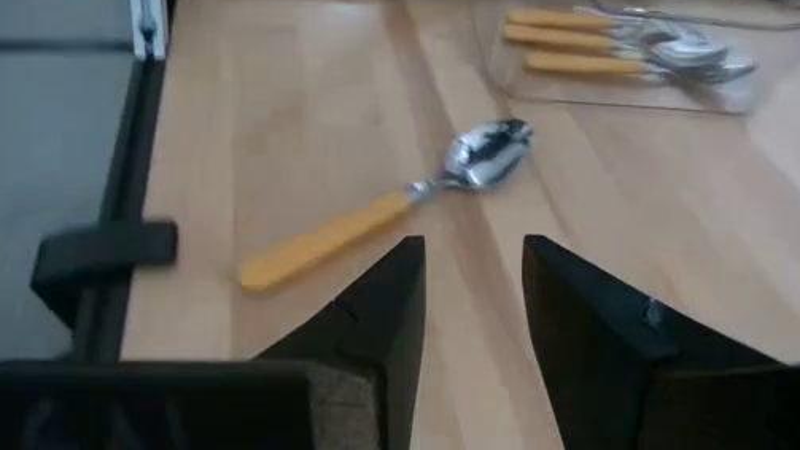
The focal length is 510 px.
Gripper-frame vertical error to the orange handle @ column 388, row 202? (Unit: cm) down by 6.4 cm
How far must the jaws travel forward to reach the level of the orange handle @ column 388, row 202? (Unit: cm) approximately 16.1 cm
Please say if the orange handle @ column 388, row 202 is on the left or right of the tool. left
